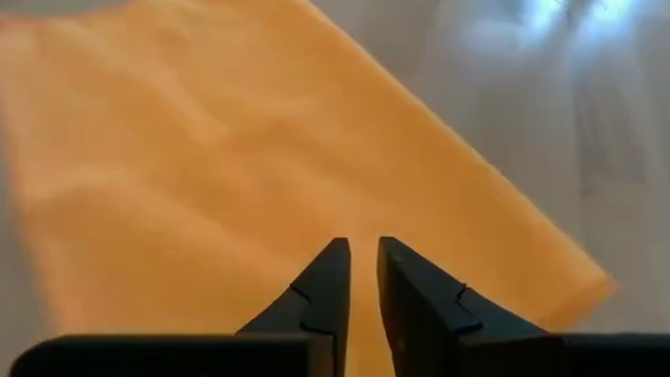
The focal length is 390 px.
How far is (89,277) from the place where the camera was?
149mm

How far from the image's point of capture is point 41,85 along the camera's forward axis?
19.7 centimetres

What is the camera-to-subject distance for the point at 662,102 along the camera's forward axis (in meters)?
0.25

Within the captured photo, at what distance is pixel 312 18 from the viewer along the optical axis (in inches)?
9.31

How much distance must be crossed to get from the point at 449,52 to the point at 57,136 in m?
0.23

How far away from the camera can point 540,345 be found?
0.123ft

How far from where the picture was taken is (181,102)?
0.20 m

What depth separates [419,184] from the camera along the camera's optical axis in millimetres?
184

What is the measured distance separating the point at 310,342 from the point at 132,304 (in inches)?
5.38

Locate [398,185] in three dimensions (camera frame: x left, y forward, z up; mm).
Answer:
(-29, 183, 1)

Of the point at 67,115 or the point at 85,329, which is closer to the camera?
the point at 85,329

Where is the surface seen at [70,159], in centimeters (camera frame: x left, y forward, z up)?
(12.3, 17.5, 1.4)

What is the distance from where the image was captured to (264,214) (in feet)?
0.56

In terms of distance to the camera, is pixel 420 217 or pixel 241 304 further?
pixel 420 217

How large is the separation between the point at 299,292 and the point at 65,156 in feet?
0.53

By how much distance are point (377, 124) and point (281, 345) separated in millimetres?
175

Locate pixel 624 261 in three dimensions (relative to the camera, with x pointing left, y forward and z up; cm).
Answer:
(-13.1, 17.8, -3.3)

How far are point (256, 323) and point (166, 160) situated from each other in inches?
5.54

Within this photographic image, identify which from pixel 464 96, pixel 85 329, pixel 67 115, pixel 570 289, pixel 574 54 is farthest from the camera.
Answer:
pixel 574 54

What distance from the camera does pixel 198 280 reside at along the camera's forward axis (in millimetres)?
153

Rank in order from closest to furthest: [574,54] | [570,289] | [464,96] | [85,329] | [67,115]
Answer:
1. [85,329]
2. [570,289]
3. [67,115]
4. [464,96]
5. [574,54]

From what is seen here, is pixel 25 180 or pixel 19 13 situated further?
pixel 19 13

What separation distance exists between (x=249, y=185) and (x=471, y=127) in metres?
0.13
